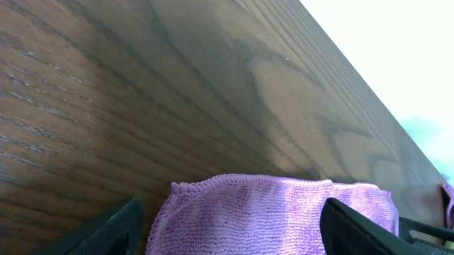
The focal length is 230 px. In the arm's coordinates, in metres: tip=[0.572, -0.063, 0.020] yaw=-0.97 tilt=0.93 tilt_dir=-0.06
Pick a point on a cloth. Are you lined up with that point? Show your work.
Cloth: pixel (234, 213)
Spot straight below the gripper: (198, 205)
Gap right in the image ≈ 0.023 m
Gap up in the image ≈ -0.006 m
Image right, in the arm's axes = (cos(yaw), sin(yaw)) = (cos(-0.97), sin(-0.97)) = (0.565, -0.825)
Image up, in the arm's axes = (-sin(yaw), cos(yaw)) = (0.825, 0.565)
Move = gap right × image right + gap up × image up = 0.023 × (0.565, -0.825) + (-0.006) × (0.825, 0.565) = (0.008, -0.022) m
Target = tip + move = (0.572, -0.063) + (0.008, -0.022) = (0.580, -0.085) m
Distance to move = √(0.008² + (-0.022)²) = 0.023 m
Lined up (within 0.02 m)? 0.023 ≥ 0.02, so no
